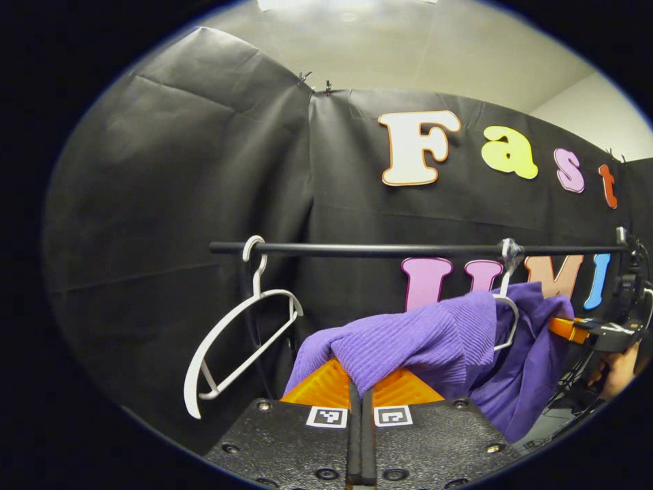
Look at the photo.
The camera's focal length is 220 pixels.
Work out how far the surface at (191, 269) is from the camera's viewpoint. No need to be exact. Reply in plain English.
Measured from the camera, the surface at (191, 269) is 0.32 m away.

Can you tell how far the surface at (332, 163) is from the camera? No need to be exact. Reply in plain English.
Measured from the camera, the surface at (332, 163) is 0.65 m away.

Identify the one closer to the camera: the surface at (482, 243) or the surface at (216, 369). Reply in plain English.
Checking the surface at (482, 243) against the surface at (216, 369), the one with less depth is the surface at (216, 369).

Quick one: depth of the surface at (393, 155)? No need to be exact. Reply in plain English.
The surface at (393, 155) appears at a camera distance of 0.60 m.

